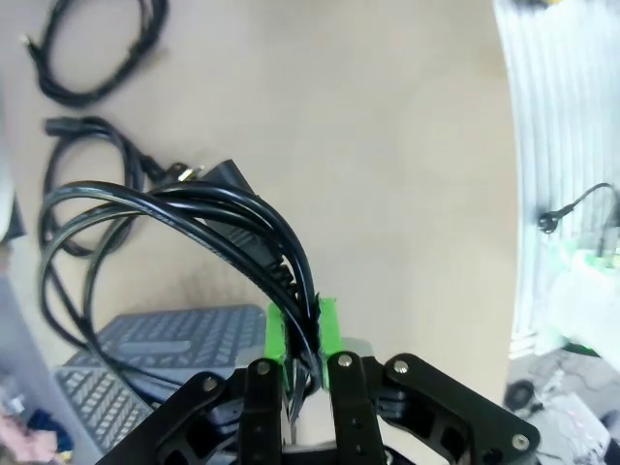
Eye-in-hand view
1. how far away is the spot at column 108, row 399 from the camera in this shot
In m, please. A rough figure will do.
0.34 metres
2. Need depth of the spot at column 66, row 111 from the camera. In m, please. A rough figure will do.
0.31 metres
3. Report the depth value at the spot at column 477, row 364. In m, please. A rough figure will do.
0.42 metres
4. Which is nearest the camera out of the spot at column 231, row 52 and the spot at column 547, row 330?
the spot at column 231, row 52
